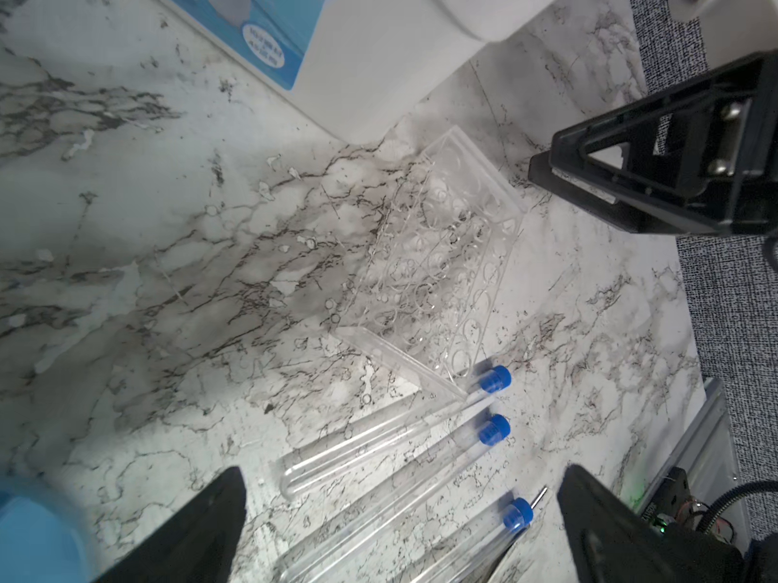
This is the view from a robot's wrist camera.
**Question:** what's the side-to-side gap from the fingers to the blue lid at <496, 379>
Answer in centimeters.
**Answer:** Right by 7 cm

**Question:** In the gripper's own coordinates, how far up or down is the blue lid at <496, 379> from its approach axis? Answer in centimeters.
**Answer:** Down by 6 cm

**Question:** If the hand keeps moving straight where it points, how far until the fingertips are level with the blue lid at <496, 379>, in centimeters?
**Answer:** 12 cm

